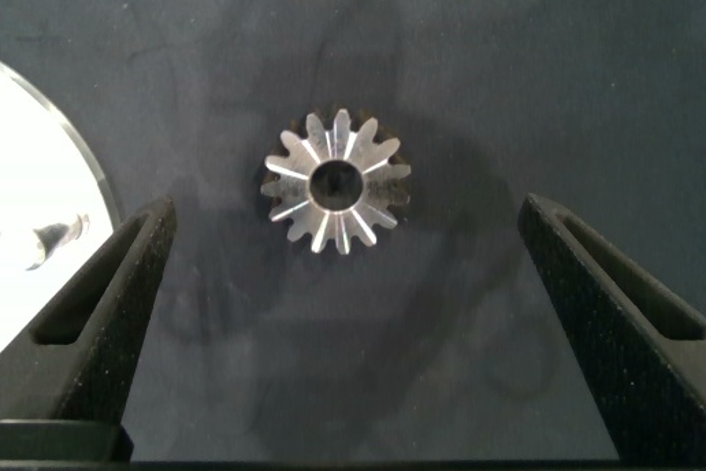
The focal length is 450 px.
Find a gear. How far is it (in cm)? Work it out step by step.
Location: (345, 201)
Edge pixels: (332, 238), (339, 111)
Size in the image = sqrt((339 - 332)**2 + (238 - 111)**2) = 127 px
Physical size ~ 3.6 cm
Depth = focal length * physical size / size in the image = 450 * 3.6 / 127 = 12.8 cm
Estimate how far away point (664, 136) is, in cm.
14.1
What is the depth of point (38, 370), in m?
0.070
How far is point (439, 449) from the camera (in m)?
0.189
